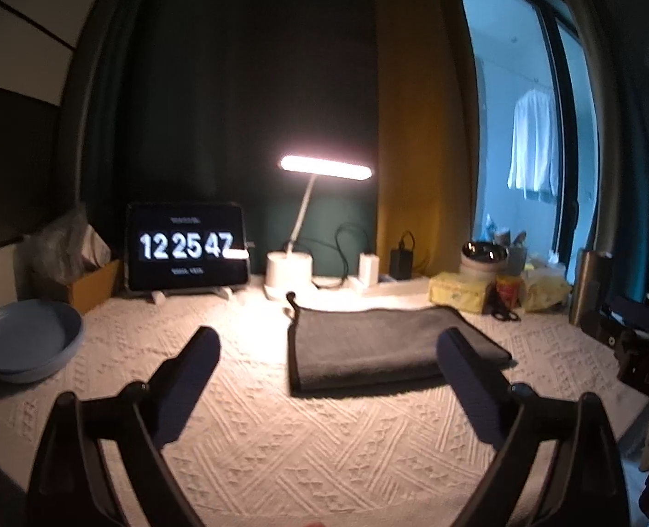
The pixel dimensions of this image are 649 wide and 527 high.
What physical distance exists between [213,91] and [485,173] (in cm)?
238.1

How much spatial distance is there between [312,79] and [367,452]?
64.2cm

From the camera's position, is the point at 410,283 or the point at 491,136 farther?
the point at 491,136

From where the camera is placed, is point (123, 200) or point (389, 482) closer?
point (389, 482)

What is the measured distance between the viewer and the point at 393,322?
0.442m

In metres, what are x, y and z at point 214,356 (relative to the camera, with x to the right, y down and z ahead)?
(-0.044, 0.037, 0.103)

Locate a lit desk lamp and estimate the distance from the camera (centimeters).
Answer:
(323,170), 44.7 centimeters

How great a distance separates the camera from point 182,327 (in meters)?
0.381

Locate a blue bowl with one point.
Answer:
(24, 343)

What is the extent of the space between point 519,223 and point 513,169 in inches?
20.92

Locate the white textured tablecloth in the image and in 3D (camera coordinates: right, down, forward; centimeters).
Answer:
[328, 439], at (0.3, 15.7, 21.6)

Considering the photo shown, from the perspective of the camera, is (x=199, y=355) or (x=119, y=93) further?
(x=119, y=93)

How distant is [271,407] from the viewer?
0.252 metres

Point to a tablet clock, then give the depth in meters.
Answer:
(188, 246), 0.504 meters

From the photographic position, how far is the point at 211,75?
0.485m

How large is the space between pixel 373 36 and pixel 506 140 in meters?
2.034

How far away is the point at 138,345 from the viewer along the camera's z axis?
0.307m

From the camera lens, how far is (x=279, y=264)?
0.553 meters

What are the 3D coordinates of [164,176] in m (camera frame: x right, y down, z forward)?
(-0.349, -0.187, 0.524)

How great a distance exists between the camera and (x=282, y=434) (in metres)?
0.217

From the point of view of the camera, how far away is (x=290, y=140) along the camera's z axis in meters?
0.554

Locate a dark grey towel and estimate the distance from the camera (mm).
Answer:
[374,347], 364 mm
